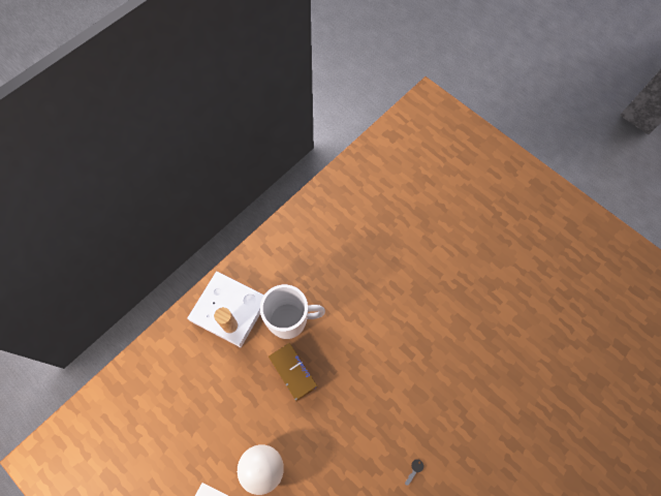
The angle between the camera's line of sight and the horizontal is 69°.
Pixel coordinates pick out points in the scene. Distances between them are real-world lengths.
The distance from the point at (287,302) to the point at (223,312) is 12.3 cm.
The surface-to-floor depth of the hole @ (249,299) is 0.4 cm.
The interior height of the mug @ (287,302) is 8.4 cm.
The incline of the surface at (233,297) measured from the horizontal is 0°.
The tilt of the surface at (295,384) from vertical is 90°.
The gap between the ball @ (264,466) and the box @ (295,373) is 7.5 cm.
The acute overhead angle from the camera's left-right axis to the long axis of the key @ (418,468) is 45°.
